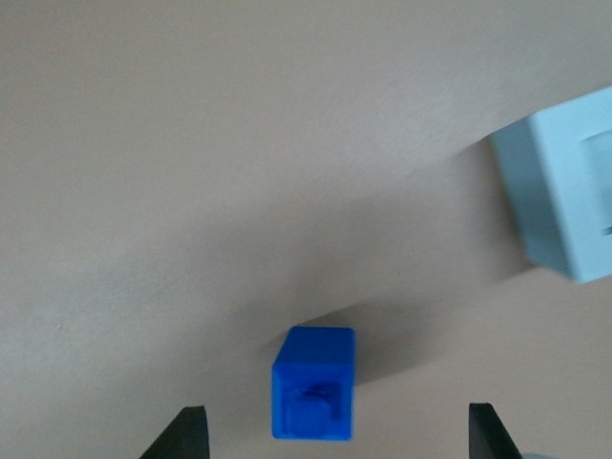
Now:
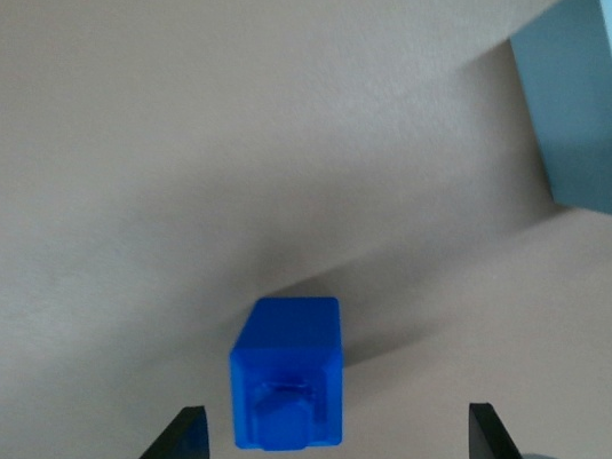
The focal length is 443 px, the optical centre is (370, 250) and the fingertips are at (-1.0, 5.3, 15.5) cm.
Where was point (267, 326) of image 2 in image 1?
[298, 348]
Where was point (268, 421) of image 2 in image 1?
[298, 417]
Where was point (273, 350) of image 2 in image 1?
[304, 366]
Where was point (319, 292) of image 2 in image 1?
[340, 323]
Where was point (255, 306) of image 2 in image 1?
[289, 332]
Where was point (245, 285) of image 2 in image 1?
[280, 316]
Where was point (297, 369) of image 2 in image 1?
[320, 380]
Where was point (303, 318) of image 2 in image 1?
[326, 343]
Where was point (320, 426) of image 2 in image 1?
[335, 423]
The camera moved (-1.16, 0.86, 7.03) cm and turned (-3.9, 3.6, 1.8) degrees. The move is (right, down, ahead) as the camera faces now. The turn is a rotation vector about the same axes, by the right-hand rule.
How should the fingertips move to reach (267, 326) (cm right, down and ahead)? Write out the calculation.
In image 1: (298, 348)
Lens distortion: small
With the camera's turn undone = (298, 348) rotated by (3.9, -3.6, -1.8) degrees = (273, 320)
Parallax in x = 273 − 267 = 6 px, too small to triangulate
Depth ≈ 20.5 cm
Right of the camera = (x − centre x) × depth / focal length = (267 − 370) × 20.5 / 443 = -4.8 cm
Down from the camera = (y − centre y) × depth / focal length = (326 − 250) × 20.5 / 443 = 3.5 cm
Offset = (right, down, depth) − fingertips = (-4.8, 3.5, 20.5) − (-1.0, 5.3, 15.5) = (-3.8, -1.8, 5.0) cm
Would the fingertips close on that exact spot? no
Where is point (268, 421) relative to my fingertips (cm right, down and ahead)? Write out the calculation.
In image 1: (298, 417)
Lens distortion: small
With the camera's turn undone = (298, 417) rotated by (3.9, -3.6, -1.8) degrees = (276, 388)
Parallax in y = 388 − 421 = -33 px
Pixels from centre = 388 − 250 = 138 px
Depth = (focal length × move down − pixels from centre × move ahead) / parallax = (443 × 0.86 − 138 × 7.03) / (-33) = (380.98 − 970.14) / (-33) = -589.16 / (-33) = 17.9 cm
Right of the camera = (x − centre x) × depth / focal length = (268 − 370) × 17.9 / 443 = -4.1 cm
Down from the camera = (y − centre y) × depth / focal length = (421 − 250) × 17.9 / 443 = 6.9 cm
Offset = (right, down, depth) − fingertips = (-4.1, 6.9, 17.9) − (-1.0, 5.3, 15.5) = (-3.1, 1.6, 2.4) cm
Would the fingertips close on that exact spot? no
